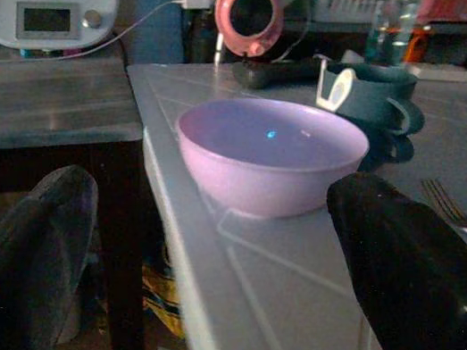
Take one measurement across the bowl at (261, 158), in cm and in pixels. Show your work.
Physical span ≈ 11.1 cm
Edge pixels: (183, 158), (362, 158)
Span in the image = 362 - 183 = 179 px
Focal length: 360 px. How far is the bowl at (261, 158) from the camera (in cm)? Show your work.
Distance = focal length * physical span / span in the image = 360 * 11.1 / 179 = 22.3 cm
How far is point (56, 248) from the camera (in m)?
0.074
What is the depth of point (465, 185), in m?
0.326
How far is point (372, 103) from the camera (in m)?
0.281
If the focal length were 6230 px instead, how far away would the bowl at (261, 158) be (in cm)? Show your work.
Distance = focal length * physical span / span in the image = 6230 * 11.1 / 179 = 386.3 cm
